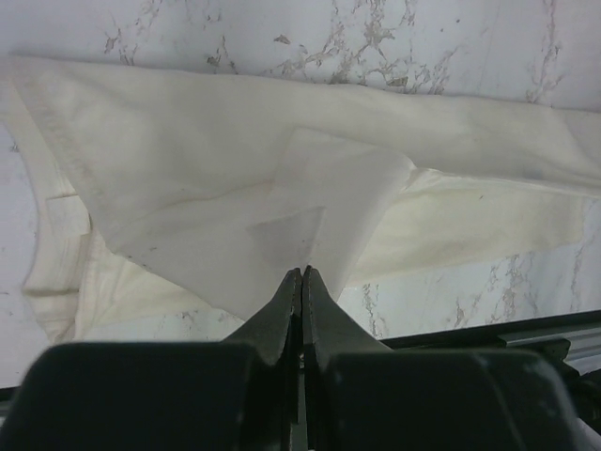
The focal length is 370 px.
Q: In three-dimensional space, how far apart are the cloth at (x=235, y=188) and the spot at (x=61, y=92)?
A: Roughly 0.14 meters
Q: The spot at (x=72, y=256) and the spot at (x=430, y=262): distance?
A: Roughly 0.38 meters
Q: Is the cloth at (x=235, y=188) at less than 0.2 meters from the camera?
A: No
